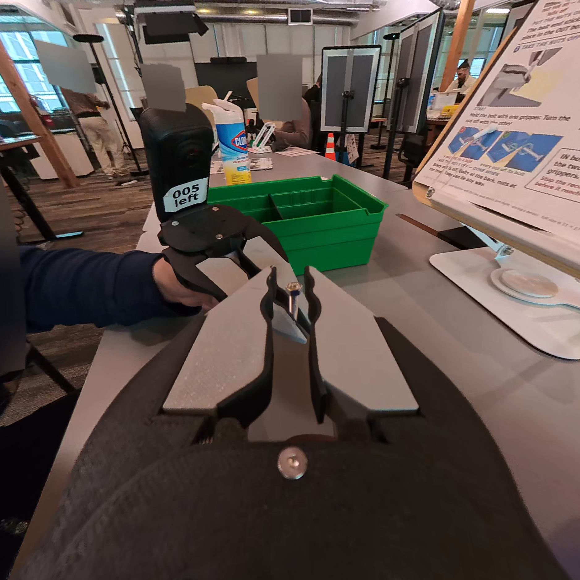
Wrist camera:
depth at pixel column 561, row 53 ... 25cm
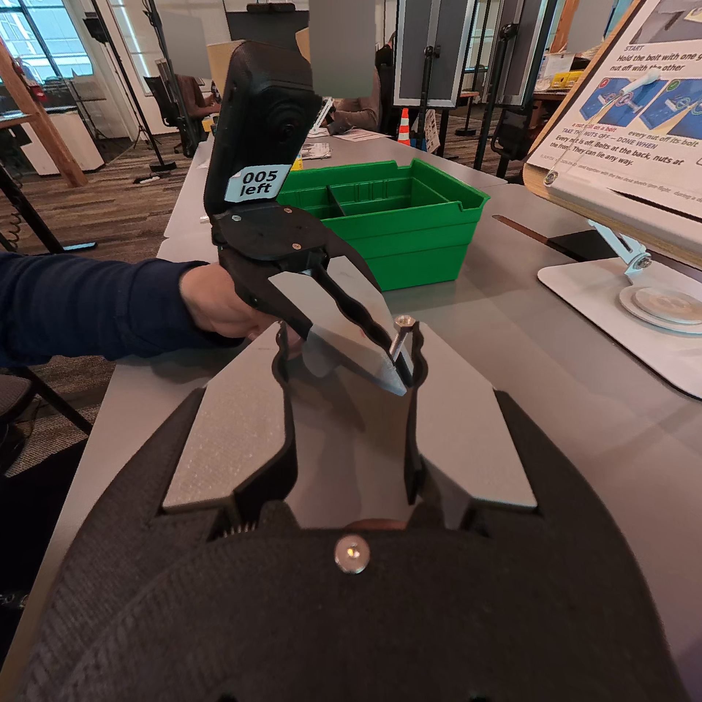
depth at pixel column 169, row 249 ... 50cm
